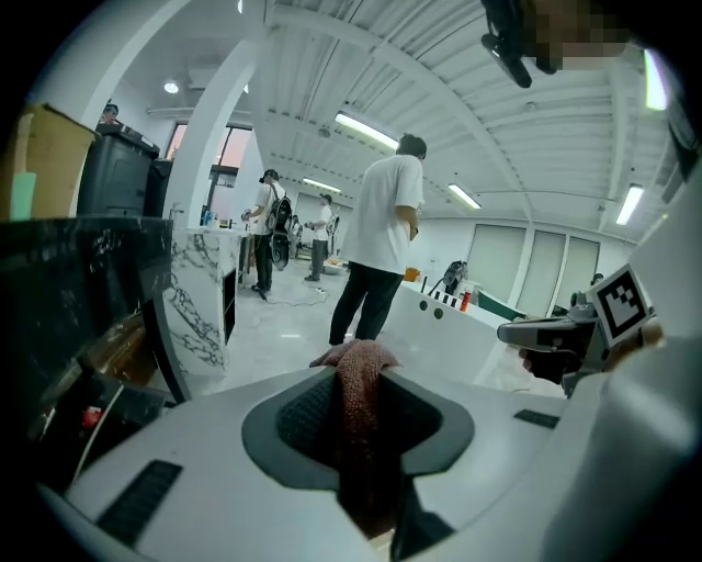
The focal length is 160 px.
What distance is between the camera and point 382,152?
9.287ft

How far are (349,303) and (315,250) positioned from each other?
246.1cm

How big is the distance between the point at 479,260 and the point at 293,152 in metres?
5.874

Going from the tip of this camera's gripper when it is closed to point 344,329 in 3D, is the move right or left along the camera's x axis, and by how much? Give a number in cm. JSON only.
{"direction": "left", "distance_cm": 7.8}

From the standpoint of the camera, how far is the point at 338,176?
4.523 metres

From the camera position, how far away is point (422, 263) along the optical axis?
5789 millimetres

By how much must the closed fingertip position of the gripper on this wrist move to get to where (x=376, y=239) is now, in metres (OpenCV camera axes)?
(0.113, -0.287, 0.772)

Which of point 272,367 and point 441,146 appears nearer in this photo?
point 272,367

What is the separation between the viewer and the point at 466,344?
4.053 feet

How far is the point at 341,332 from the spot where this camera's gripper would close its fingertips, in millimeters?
1137

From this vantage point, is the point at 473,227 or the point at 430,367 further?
the point at 473,227

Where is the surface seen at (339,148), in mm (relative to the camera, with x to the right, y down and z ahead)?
(-326, -2925, 3033)

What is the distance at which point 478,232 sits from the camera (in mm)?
4231

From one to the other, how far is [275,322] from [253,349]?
0.488 meters

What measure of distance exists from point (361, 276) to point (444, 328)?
3.323 feet

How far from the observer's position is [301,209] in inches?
215.67

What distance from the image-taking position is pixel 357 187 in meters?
4.880

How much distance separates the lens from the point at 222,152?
13.438ft

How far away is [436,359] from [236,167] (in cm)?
767.5

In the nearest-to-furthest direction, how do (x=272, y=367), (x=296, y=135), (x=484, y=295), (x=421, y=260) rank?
(x=272, y=367)
(x=296, y=135)
(x=484, y=295)
(x=421, y=260)

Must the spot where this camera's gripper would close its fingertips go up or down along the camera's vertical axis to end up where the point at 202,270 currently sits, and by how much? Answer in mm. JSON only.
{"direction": "up", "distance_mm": 110}

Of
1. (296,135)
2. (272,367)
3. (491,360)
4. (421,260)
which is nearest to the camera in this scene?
(272,367)

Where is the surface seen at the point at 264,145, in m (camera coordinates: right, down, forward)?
(-2.028, -3.119, 2.852)

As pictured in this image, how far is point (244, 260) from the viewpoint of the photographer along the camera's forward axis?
2140 mm

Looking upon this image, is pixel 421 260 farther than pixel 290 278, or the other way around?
pixel 421 260

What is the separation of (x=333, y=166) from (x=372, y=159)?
145.3 cm

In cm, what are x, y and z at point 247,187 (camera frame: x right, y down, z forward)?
(-376.8, -337.4, 477.8)
